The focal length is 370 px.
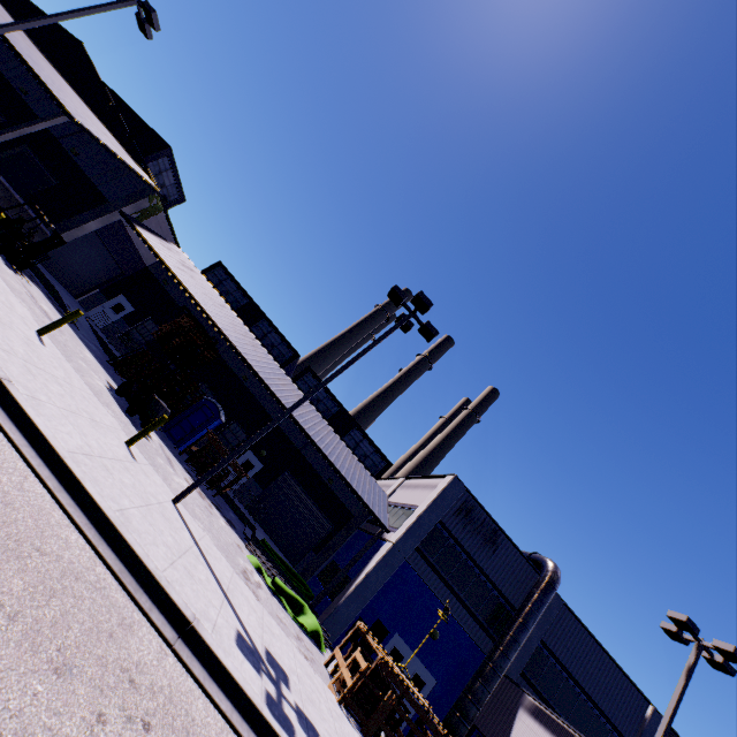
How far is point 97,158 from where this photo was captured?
22141 millimetres

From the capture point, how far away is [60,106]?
15.9 metres

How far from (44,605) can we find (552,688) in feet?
79.7

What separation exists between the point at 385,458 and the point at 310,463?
7181 millimetres

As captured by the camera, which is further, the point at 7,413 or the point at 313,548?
the point at 313,548

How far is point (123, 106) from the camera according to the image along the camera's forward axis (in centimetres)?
2414

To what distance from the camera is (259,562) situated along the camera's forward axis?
15531 mm

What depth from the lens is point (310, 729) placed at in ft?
22.6

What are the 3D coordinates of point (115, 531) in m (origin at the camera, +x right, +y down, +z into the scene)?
(-3.97, 2.56, 5.79)

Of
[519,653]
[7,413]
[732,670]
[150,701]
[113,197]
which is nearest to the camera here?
[150,701]

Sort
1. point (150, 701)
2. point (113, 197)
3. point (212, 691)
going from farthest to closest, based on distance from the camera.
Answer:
point (113, 197) > point (212, 691) > point (150, 701)

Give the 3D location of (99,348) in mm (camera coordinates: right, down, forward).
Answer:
(-15506, -1162, 21250)

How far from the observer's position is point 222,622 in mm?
6895

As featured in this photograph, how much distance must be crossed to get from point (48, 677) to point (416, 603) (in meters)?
18.3

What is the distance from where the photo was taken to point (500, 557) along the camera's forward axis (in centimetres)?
2011

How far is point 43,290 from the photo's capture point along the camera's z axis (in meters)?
18.1

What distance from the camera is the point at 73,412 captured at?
26.3 ft

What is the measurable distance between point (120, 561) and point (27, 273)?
61.7ft

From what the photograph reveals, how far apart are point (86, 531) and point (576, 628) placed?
2434cm

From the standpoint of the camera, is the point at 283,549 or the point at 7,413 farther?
the point at 283,549

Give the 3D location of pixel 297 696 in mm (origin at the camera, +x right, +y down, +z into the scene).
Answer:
(-1463, 6769, 7613)

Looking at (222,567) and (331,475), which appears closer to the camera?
(222,567)

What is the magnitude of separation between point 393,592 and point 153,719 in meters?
16.4
